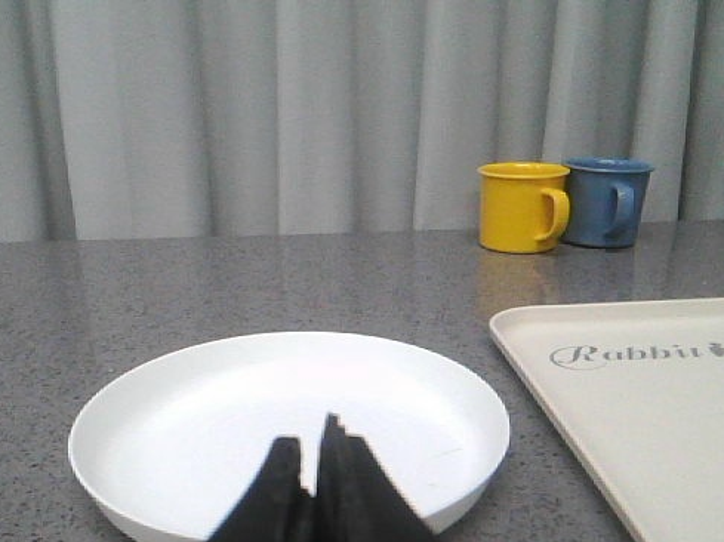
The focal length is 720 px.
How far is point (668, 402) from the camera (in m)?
0.353
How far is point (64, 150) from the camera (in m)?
0.699
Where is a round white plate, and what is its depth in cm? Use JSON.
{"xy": [289, 422], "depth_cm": 35.3}
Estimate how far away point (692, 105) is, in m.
0.725
